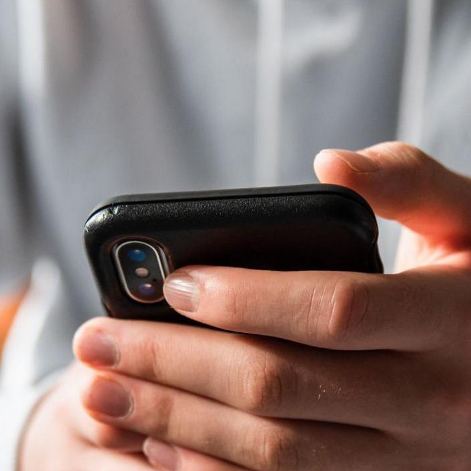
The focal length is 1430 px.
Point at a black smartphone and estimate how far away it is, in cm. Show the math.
Position in the image: (223, 239)
Opposite edges: (89, 256), (376, 221)
Size in the image = √((376 - 89)² + (256 - 221)²) = 289 px
True size ≈ 7.5 cm
Depth = focal length · true size / size in the image = 1430 · 7.5 / 289 = 37.1 cm
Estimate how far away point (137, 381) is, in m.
0.41
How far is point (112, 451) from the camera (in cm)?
43.8
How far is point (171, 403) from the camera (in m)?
0.40
